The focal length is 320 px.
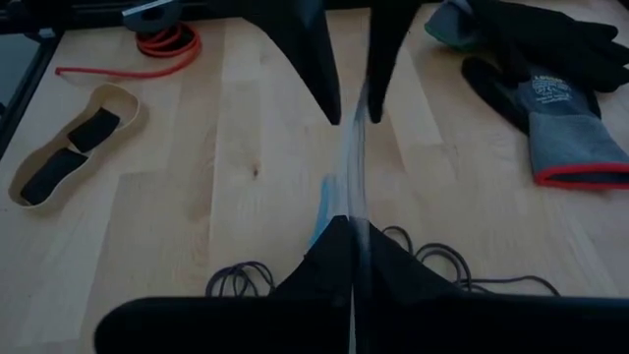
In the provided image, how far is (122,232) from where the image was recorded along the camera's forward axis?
0.26 m

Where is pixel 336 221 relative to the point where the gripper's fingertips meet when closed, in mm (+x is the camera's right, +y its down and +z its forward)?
(-5, -5, -10)

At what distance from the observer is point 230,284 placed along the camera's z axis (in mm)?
237

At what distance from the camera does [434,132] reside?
309 mm

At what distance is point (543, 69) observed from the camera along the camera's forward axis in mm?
331

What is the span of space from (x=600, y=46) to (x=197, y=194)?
425 millimetres

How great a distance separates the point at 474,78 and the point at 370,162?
0.522 ft

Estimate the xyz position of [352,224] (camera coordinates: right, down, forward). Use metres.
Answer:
(0.011, 0.014, 0.097)

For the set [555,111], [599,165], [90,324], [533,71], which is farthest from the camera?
[533,71]

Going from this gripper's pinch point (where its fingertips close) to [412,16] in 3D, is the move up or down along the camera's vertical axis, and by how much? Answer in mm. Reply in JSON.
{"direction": "up", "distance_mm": 74}

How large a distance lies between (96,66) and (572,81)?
0.52 metres

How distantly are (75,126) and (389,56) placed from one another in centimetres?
31.0

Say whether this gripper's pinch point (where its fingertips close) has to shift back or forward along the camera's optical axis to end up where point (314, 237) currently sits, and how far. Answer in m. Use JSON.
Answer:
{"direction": "forward", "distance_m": 0.146}

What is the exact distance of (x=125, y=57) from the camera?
1.225ft

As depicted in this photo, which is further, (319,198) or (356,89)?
(356,89)

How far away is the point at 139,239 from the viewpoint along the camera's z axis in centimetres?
25.7

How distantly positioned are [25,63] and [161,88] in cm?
17.7

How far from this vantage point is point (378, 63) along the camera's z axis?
0.13 m

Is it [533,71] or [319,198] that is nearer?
[319,198]

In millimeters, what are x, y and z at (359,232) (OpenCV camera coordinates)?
(12, 15, 90)

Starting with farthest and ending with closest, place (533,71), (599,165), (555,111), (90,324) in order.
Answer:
(533,71) > (555,111) > (599,165) > (90,324)

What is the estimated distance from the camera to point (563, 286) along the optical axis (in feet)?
0.76

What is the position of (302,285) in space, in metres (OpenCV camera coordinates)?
(-0.003, 0.021, 0.062)

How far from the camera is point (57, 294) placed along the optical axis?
0.772 ft

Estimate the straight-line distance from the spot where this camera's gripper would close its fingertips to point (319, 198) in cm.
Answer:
16.5

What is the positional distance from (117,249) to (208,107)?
0.16 metres

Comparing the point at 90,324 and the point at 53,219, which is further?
the point at 53,219
